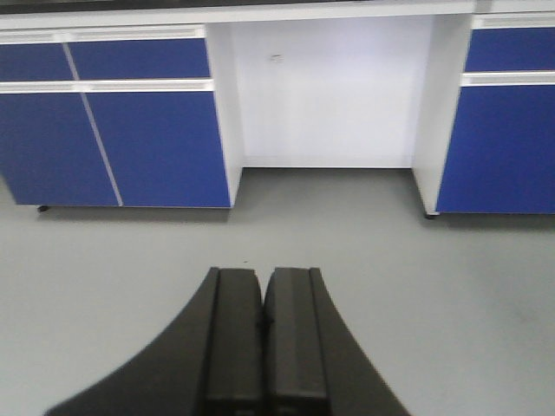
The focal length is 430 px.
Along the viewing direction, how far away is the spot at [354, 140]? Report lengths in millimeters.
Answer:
1532 millimeters.
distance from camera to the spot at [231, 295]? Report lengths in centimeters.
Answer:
10.9 centimeters.
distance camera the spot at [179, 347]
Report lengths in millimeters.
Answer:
85 millimeters.
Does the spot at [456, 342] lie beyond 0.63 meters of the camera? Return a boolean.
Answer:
True
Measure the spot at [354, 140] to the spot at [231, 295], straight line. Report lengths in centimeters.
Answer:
147.2 centimeters.
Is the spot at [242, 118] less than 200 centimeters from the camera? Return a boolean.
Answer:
True
